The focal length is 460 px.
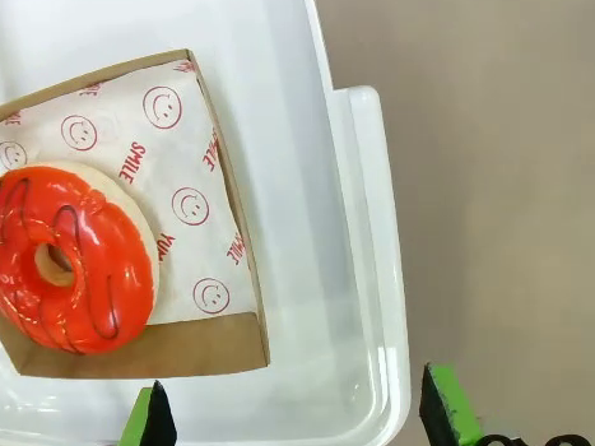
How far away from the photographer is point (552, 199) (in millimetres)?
191

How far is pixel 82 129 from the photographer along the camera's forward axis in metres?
0.187

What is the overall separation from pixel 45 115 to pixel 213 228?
0.302ft

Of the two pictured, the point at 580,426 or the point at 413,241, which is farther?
the point at 580,426

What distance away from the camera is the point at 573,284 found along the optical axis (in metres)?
0.204

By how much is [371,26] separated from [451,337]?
0.490ft

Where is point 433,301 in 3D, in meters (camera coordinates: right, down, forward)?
(0.065, 0.036, 0.212)

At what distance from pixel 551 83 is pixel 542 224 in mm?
64

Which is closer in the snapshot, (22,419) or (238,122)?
(238,122)

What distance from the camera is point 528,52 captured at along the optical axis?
0.560 ft

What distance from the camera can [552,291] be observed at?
0.676 feet

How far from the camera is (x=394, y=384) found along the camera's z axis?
0.649 feet

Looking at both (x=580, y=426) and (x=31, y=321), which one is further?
(x=580, y=426)

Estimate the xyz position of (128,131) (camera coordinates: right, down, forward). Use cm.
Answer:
(-7.1, -4.0, 18.6)

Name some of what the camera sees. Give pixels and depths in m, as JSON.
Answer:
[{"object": "red donut", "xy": [66, 259], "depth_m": 0.173}]

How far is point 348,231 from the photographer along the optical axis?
0.179 m

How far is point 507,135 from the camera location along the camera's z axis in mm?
183

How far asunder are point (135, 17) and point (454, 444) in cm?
18.8
